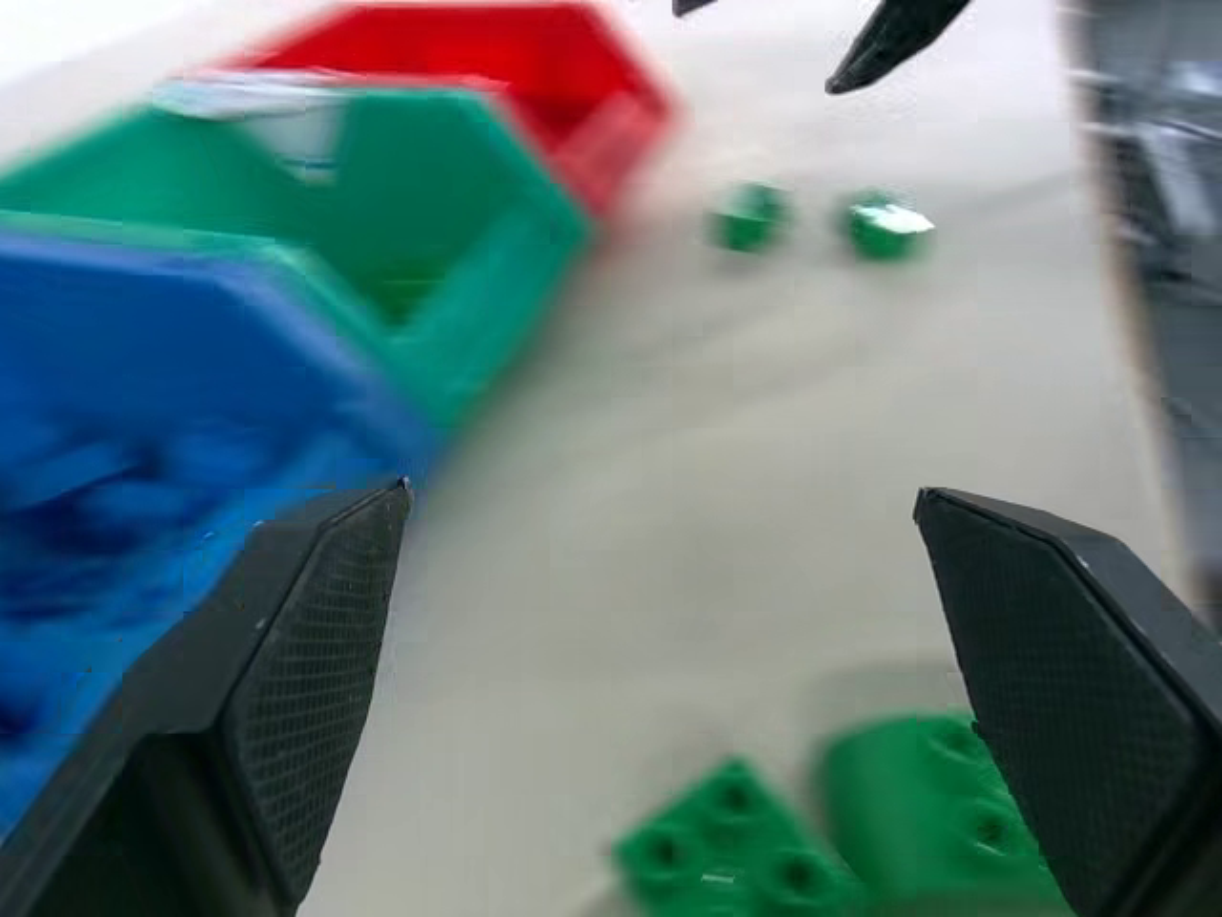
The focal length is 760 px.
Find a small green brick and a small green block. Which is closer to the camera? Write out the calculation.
Small green brick: at (884, 228), depth ~ 29.1 cm
Small green block: at (722, 851), depth ~ 13.9 cm
Compare the depths: 13.9 < 29.1
Closer: small green block
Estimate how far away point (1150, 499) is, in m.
0.197
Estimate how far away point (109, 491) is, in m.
0.223
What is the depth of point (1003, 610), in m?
0.081
